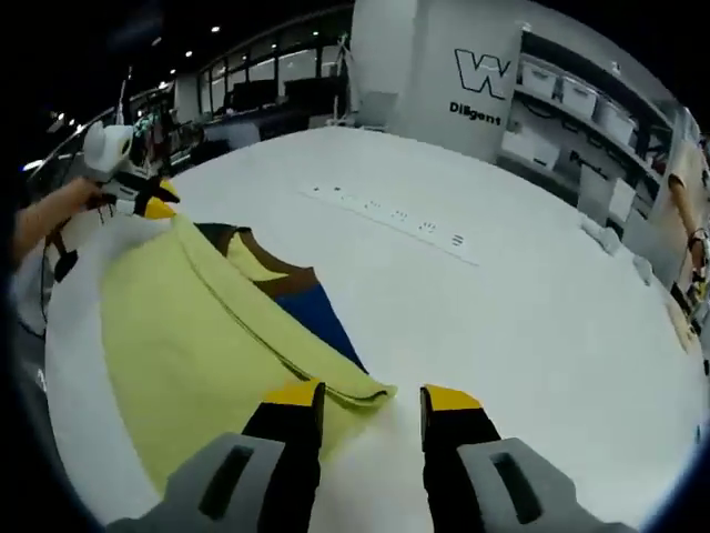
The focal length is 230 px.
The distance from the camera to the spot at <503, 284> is 23 centimeters.
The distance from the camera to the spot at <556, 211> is 46 centimeters.
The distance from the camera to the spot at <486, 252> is 27 centimeters.
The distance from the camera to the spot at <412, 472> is 11 centimeters.
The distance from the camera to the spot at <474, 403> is 8 centimeters.
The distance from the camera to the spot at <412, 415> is 14 centimeters.
